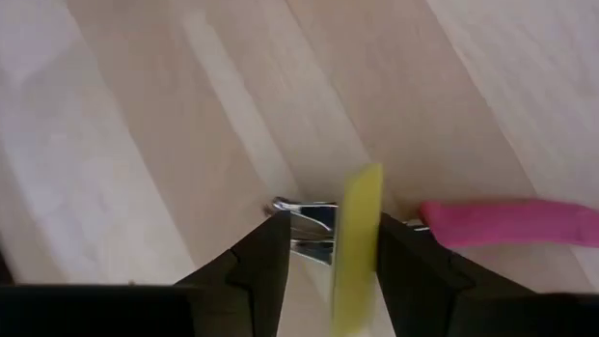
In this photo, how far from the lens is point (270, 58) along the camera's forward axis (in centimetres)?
13.9

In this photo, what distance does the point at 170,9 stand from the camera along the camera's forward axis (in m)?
0.149

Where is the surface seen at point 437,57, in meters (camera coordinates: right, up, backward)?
(0.055, 0.044, -0.124)

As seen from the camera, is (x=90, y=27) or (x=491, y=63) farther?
(x=90, y=27)

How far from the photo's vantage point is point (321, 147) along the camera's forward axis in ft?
0.440

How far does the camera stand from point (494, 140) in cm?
12.0

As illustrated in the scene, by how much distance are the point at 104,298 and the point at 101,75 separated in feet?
0.515

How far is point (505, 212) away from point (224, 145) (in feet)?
0.385

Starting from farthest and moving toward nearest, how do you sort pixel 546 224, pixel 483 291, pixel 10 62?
pixel 10 62 > pixel 546 224 > pixel 483 291

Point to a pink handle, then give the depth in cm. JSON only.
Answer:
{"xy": [515, 223], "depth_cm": 11.3}

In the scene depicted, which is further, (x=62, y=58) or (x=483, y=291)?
(x=62, y=58)

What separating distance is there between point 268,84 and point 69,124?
109mm

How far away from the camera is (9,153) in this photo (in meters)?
0.169

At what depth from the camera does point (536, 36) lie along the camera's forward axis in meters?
0.117

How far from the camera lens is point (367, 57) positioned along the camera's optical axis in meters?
0.130

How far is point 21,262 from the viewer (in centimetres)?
16.8

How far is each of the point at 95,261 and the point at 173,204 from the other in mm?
54

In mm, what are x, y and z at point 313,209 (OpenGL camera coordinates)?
(6, -17, -131)
